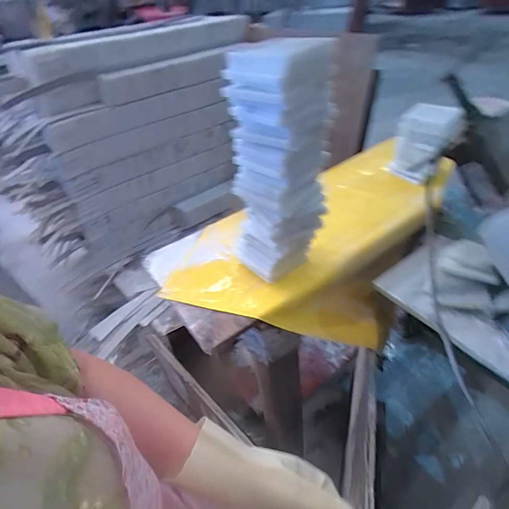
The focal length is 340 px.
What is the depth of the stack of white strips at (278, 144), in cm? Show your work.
Edge pixels: (281, 38), (266, 281)
Real size ≈ 40.4 cm
Size in the image = √((281 − 266)² + (281 − 38)²) = 243 px
Depth = focal length × real size ÷ size in the image = 340 × 40.4 ÷ 243 = 56.5 cm
